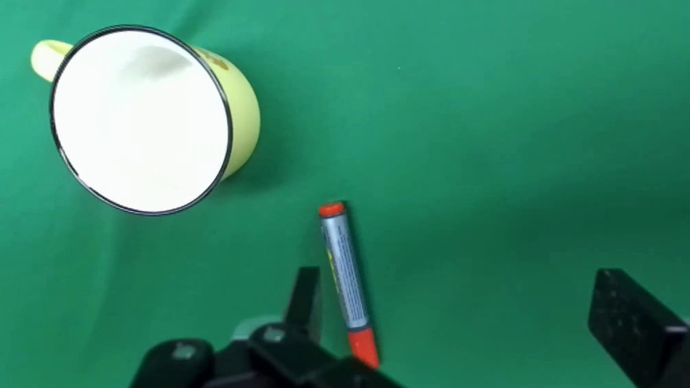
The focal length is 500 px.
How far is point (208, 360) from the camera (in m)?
0.106
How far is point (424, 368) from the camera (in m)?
0.382
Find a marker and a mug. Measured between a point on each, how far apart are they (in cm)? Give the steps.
Marker: pixel (333, 213), depth: about 34.0 cm
Mug: pixel (156, 120), depth: about 33.9 cm
Gap in the image plane: about 13.4 cm
Depth gap = 34.0 - 33.9 = 0.1 cm
Straight-line distance = sqrt(gap in the image plane^2 + depth gap^2) = sqrt(13.4^2 + 0.1^2) = 13.4 cm
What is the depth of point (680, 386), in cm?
9.1
